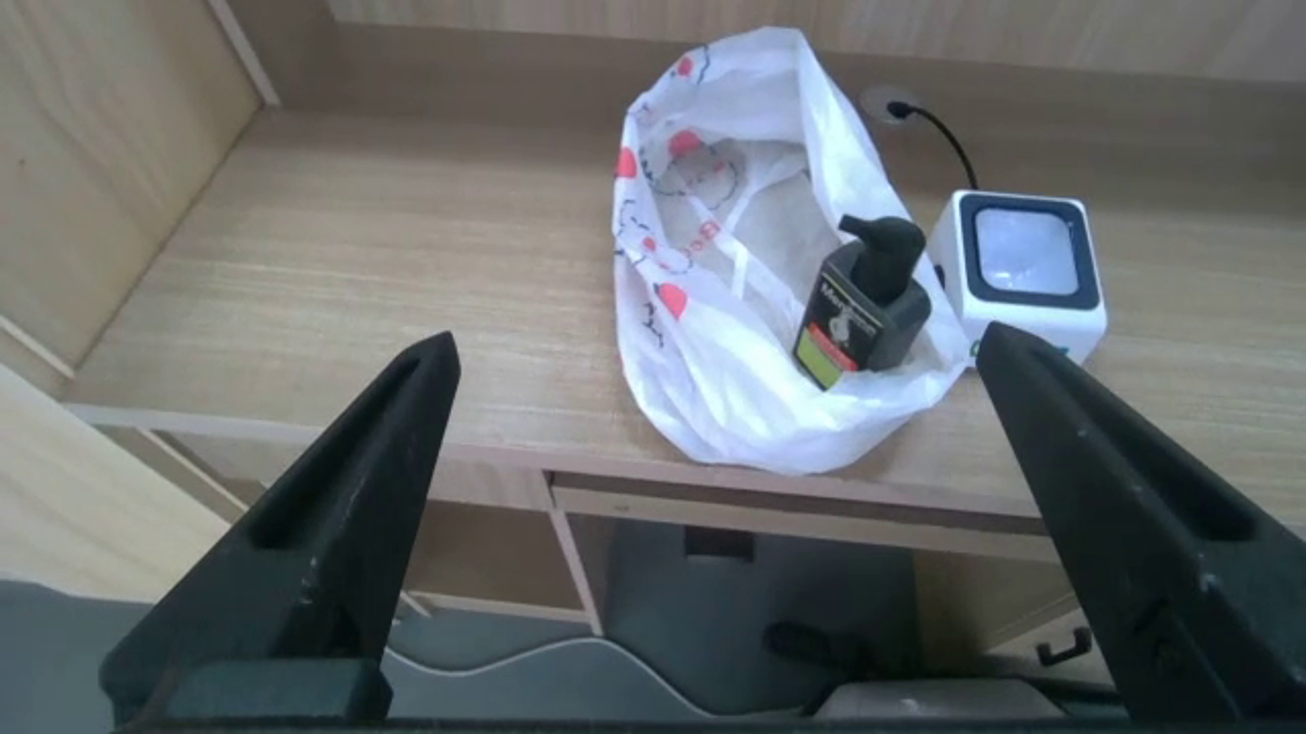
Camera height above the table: 39 cm
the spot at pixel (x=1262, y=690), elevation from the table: 31 cm
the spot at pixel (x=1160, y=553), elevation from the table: 31 cm
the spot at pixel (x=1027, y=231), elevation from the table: 6 cm
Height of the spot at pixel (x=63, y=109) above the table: 11 cm
